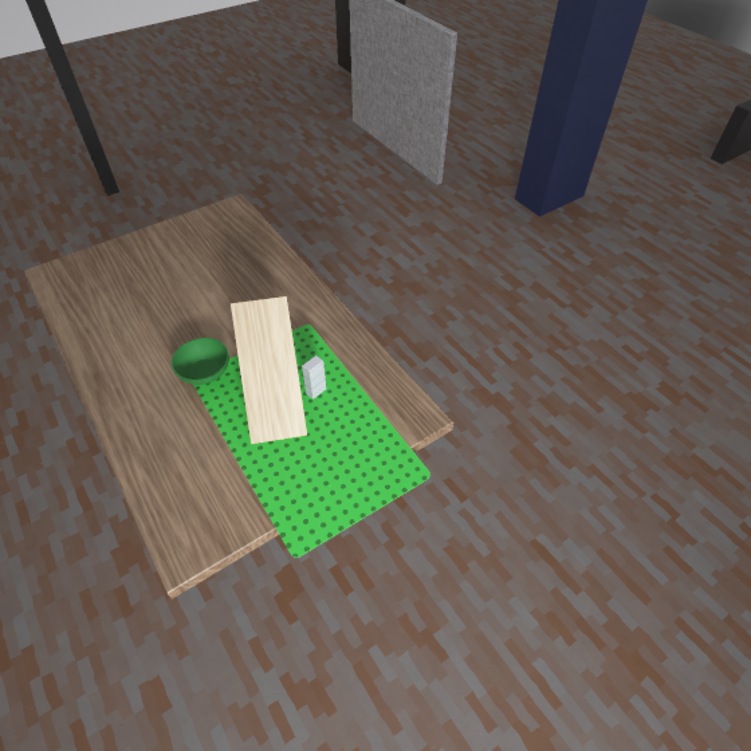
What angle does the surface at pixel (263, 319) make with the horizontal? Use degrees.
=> 37 degrees
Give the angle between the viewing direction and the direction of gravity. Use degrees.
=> 39 degrees
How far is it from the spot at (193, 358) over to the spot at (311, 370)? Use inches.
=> 11 in
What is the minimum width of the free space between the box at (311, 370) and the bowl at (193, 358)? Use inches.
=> 6 in
